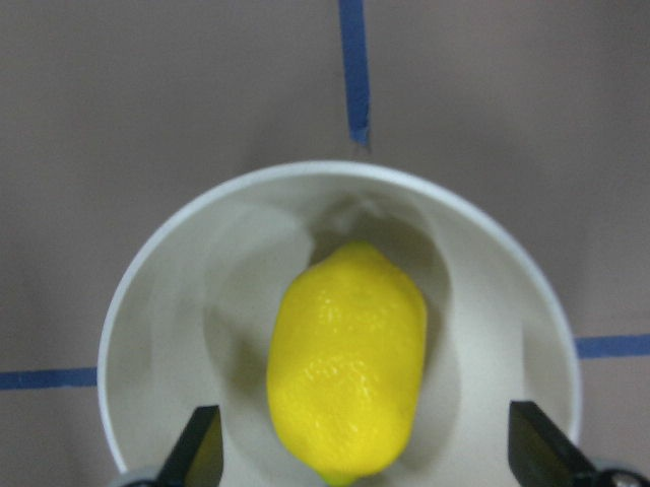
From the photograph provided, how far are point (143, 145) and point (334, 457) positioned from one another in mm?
153

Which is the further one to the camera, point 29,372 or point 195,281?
point 29,372

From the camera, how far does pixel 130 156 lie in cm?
21.3

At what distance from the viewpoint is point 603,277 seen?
0.197 meters

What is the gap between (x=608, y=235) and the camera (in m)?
0.194

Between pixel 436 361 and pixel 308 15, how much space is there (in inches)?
6.13

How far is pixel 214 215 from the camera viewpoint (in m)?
0.154

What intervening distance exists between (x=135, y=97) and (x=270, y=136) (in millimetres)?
63

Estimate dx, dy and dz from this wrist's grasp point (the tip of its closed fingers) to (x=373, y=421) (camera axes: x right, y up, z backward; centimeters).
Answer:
(0.3, -0.1, 0.4)

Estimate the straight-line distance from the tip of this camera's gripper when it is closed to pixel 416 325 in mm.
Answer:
35

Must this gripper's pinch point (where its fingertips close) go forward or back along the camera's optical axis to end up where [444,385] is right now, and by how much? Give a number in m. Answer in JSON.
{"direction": "forward", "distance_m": 0.044}

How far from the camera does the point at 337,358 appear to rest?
155mm

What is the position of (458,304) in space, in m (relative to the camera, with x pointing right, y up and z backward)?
(0.054, -0.025, -0.196)

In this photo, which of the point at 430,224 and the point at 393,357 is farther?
the point at 430,224

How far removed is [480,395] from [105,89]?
0.205 metres

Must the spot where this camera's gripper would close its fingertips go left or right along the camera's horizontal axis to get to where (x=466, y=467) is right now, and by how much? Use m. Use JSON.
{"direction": "right", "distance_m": 0.043}

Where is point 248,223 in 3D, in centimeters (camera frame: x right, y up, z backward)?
(-3.2, 0.8, -19.0)

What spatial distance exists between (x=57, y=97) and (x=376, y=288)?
0.554 feet

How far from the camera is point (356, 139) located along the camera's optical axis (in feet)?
0.654

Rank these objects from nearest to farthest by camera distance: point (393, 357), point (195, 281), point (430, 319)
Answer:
point (393, 357) → point (195, 281) → point (430, 319)

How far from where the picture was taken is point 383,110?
0.196 m

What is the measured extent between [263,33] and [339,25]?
0.104ft

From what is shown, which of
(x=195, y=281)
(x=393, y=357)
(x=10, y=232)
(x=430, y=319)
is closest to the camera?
(x=393, y=357)

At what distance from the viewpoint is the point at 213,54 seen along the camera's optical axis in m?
0.200

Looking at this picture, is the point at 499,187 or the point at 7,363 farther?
the point at 7,363

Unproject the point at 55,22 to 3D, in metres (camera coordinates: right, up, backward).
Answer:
(-0.119, 0.097, -0.206)

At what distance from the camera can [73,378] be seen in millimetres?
239
